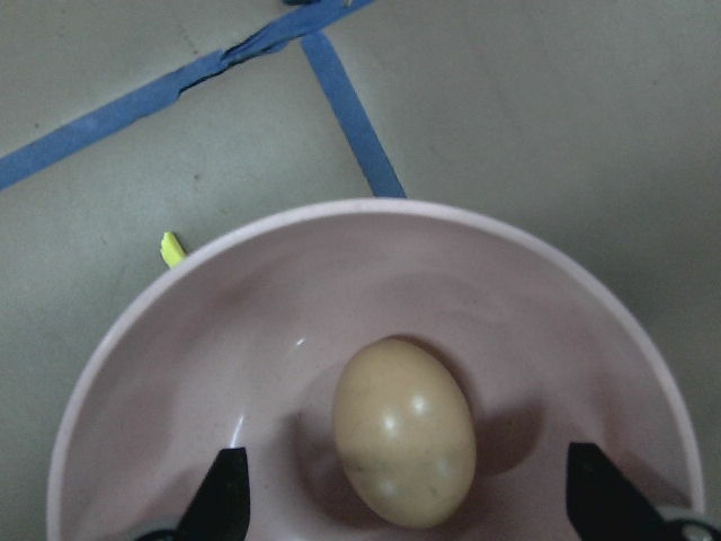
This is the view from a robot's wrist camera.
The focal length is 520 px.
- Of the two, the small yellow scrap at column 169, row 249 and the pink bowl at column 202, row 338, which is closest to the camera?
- the pink bowl
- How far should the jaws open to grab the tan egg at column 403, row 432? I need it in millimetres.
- 54 mm
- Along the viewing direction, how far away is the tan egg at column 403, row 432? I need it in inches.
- 6.1 in
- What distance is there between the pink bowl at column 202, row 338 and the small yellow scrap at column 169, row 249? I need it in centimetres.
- 4.4 cm
